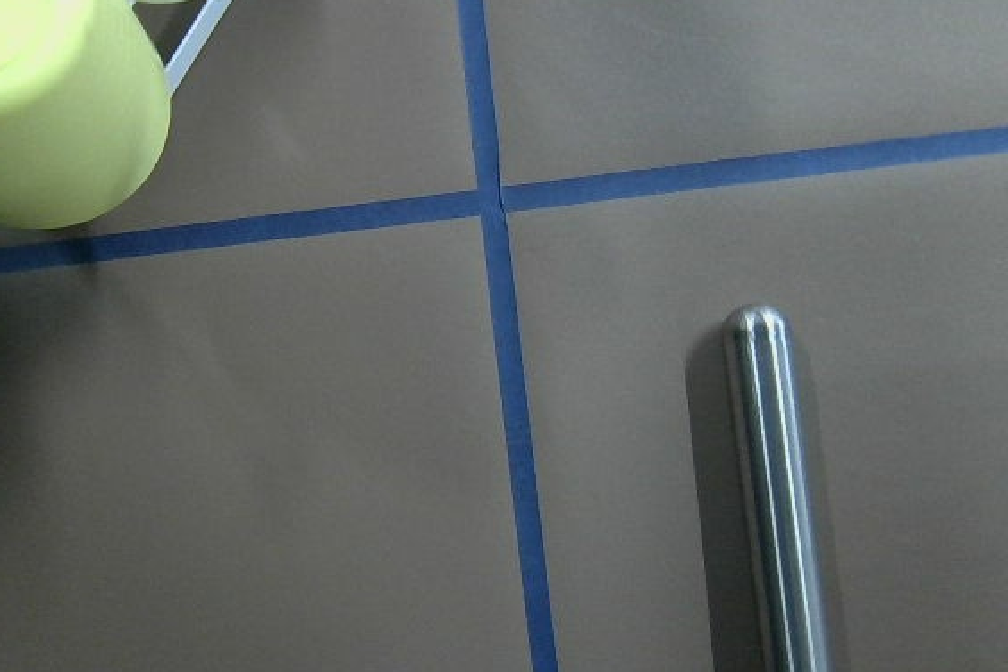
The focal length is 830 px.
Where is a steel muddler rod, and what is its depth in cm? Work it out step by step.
Position in the image: (785, 524)
Opposite edges: (752, 546), (815, 538)
Size in the image = sqrt((815 - 752)**2 + (546 - 538)**2) = 64 px
Real size ~ 2.3 cm
Depth = focal length * real size / size in the image = 830 * 2.3 / 64 = 29.8 cm
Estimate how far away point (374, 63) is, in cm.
31.7
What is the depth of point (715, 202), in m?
0.316
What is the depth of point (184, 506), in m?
0.326
